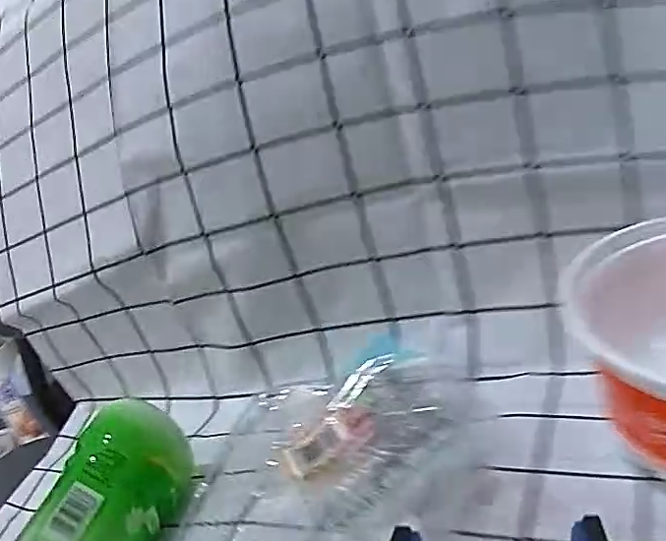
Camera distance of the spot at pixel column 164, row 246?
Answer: ~0.368 meters
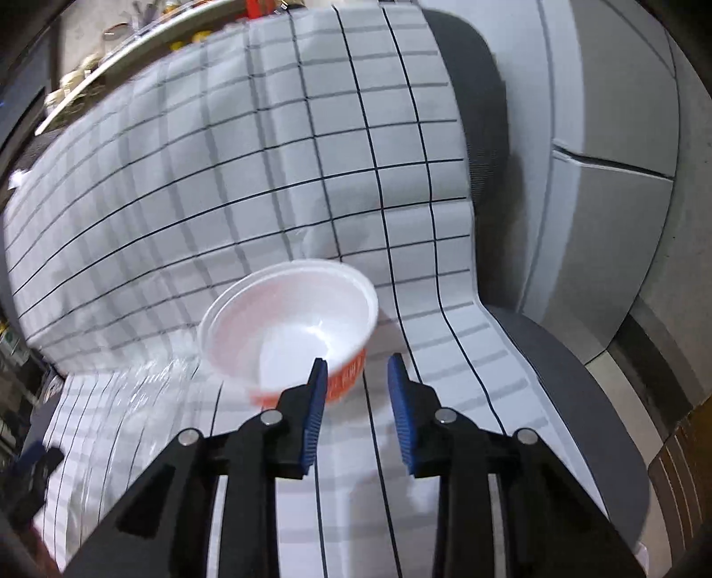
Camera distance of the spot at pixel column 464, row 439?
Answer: ~0.062 meters
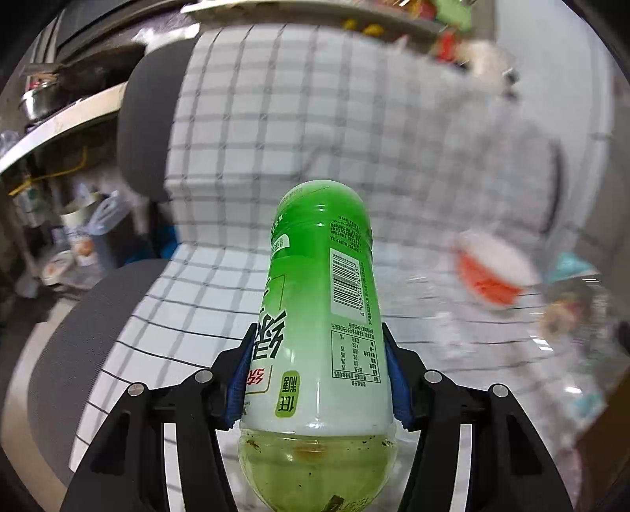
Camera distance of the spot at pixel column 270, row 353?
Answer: ~0.087 meters
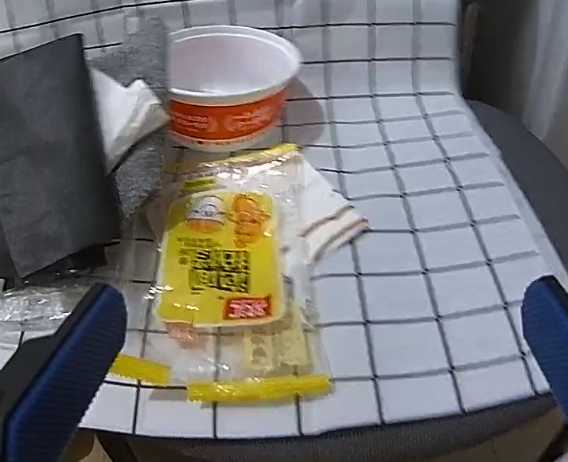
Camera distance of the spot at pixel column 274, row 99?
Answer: ~0.400 meters
